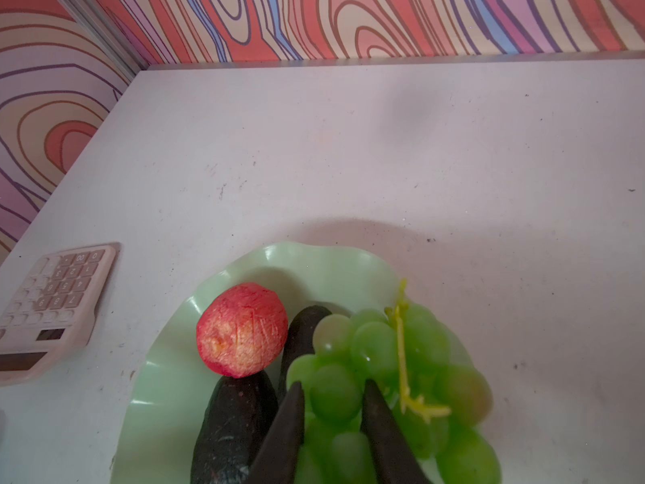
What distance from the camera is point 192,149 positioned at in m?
0.393

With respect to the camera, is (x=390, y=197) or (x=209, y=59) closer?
(x=390, y=197)

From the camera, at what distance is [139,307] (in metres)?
0.308

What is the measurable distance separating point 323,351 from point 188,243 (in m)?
0.275

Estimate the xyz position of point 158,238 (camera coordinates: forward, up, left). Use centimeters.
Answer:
(34.1, 0.4, 20.1)

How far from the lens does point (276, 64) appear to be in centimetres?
43.3

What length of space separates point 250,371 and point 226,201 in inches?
8.31

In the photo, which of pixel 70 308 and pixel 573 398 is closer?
pixel 573 398

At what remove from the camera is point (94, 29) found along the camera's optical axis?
493 mm

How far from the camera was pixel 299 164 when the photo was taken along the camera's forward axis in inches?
12.91

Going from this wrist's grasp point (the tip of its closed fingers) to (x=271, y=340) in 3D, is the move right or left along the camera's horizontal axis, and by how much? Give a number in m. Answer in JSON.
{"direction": "left", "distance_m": 0.037}

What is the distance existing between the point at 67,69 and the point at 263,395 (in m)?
0.623

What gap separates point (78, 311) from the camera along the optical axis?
299 mm

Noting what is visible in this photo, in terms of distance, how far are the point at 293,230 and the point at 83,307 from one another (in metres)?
0.239

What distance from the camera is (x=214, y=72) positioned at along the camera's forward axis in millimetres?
460

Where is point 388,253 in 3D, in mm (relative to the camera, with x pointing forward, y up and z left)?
(252, -10, -61)

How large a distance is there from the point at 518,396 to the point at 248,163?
34.6cm

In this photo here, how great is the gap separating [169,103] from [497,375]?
1.816 feet

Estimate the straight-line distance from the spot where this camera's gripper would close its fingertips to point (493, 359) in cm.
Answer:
16.3

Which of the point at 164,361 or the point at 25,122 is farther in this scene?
the point at 25,122

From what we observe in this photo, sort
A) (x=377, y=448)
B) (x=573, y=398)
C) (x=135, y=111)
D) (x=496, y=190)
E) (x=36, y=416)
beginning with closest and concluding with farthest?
(x=377, y=448)
(x=573, y=398)
(x=496, y=190)
(x=36, y=416)
(x=135, y=111)

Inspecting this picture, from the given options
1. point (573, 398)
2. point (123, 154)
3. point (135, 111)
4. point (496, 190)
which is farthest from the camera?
point (135, 111)

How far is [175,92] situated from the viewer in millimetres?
465

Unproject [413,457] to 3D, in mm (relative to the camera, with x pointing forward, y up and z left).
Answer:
(62, -46, -21)

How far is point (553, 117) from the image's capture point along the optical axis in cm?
26.2

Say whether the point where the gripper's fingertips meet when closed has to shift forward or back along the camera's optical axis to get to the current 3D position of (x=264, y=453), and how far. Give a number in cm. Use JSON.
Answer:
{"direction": "back", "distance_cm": 3.0}

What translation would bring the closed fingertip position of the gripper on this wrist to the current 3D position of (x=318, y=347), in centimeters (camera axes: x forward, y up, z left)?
(0.9, 1.2, 0.4)
